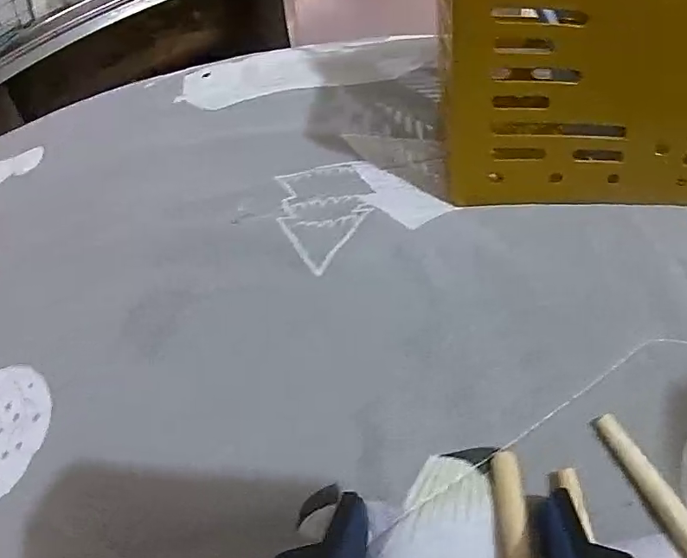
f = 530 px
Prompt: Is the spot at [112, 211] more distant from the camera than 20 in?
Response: no

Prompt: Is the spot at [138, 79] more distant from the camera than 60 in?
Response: no

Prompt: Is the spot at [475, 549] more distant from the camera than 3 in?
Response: yes

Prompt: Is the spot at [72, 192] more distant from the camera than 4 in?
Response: yes

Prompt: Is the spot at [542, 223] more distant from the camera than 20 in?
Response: no

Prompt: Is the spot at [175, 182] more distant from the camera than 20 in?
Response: no

